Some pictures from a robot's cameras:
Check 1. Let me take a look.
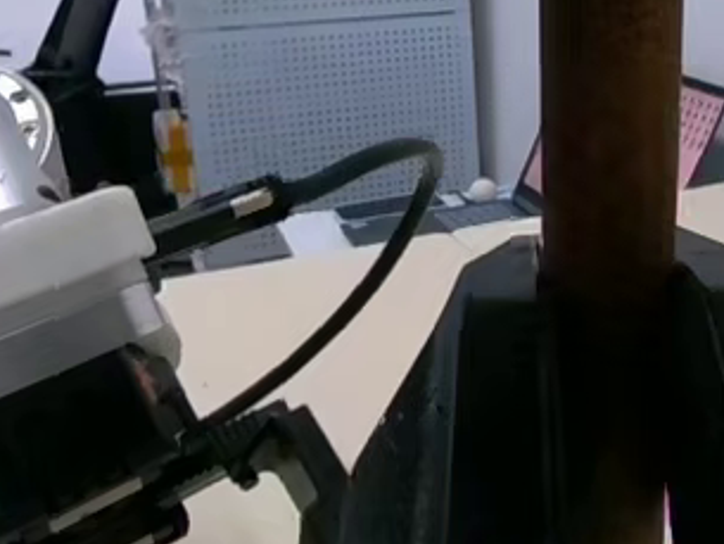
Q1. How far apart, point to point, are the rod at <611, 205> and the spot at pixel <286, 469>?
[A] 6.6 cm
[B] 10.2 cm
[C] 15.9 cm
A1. [C] 15.9 cm

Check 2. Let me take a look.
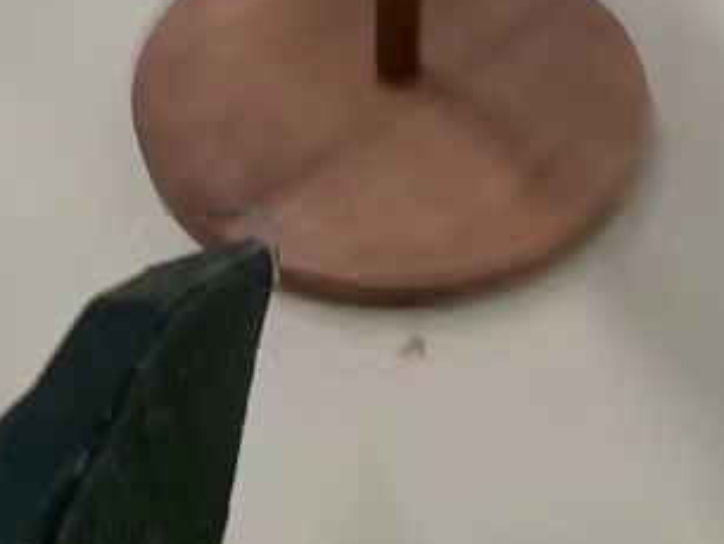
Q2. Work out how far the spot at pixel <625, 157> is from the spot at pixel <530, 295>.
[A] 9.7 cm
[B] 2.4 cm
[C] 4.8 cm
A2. [C] 4.8 cm

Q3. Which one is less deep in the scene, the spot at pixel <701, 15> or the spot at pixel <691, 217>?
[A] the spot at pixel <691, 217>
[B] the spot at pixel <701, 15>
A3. [A] the spot at pixel <691, 217>

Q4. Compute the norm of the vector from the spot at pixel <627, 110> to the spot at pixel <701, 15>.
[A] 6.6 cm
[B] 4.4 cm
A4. [A] 6.6 cm

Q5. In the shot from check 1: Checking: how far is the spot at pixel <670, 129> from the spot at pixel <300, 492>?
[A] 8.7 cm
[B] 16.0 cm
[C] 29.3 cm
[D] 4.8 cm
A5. [B] 16.0 cm

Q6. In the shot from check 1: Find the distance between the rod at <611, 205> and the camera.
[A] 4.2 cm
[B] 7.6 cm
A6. [B] 7.6 cm

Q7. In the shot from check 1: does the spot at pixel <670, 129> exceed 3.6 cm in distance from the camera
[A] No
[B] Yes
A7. [B] Yes

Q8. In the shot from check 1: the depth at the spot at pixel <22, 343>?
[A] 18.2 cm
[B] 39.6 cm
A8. [A] 18.2 cm

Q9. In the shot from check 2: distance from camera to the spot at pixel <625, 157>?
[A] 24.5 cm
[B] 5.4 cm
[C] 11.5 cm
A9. [A] 24.5 cm

